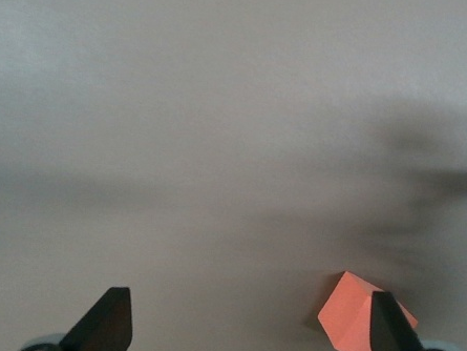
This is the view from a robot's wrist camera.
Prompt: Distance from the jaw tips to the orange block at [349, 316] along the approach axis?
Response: About 21.2 cm.

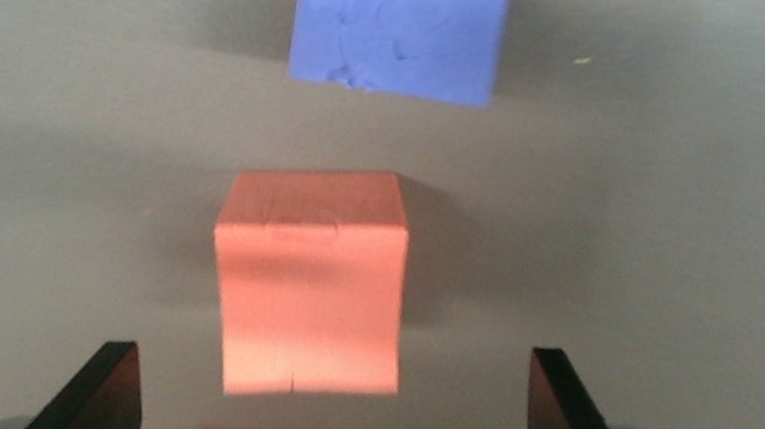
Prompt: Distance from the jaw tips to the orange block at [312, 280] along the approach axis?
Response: About 5.4 cm.

